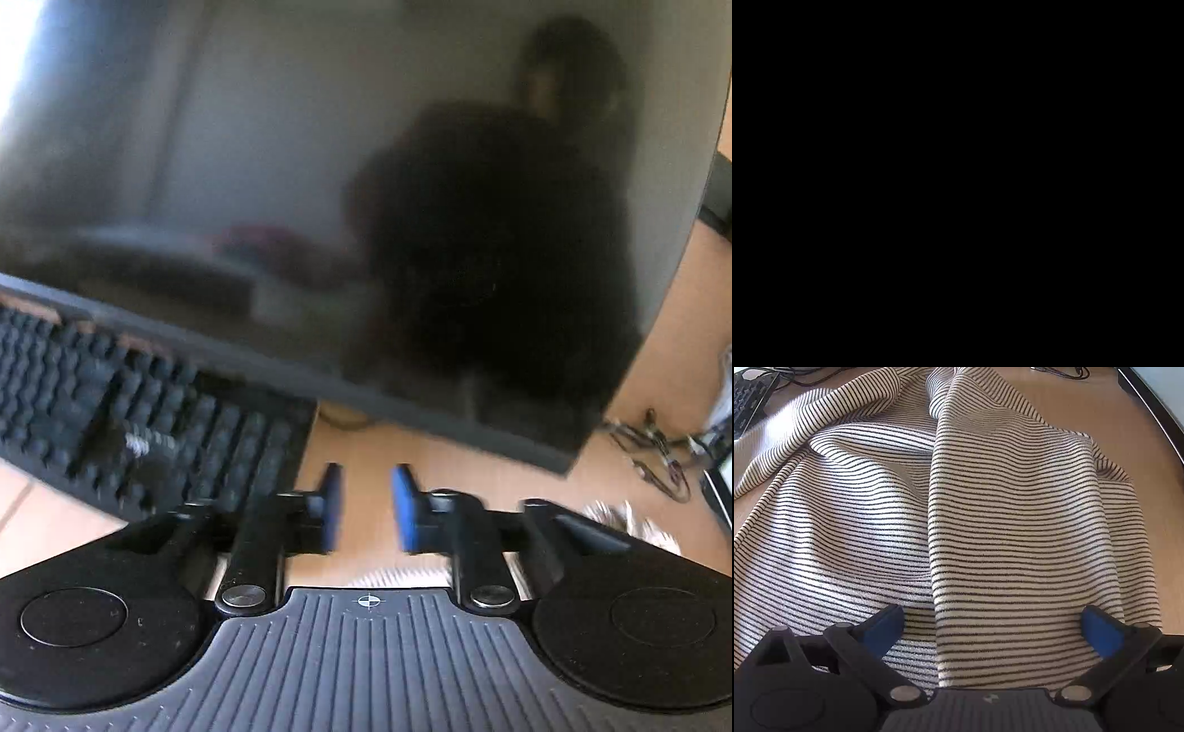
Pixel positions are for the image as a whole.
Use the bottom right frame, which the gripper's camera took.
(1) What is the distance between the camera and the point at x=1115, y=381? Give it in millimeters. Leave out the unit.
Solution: 358
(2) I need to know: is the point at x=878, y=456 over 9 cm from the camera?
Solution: Yes
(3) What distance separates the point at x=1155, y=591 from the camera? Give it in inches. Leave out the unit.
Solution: 6.2
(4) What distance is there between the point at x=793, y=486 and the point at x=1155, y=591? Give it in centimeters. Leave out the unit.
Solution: 29.0
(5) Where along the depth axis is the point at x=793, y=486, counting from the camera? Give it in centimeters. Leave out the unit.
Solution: 21.4
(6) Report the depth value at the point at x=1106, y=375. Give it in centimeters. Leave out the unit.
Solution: 36.7
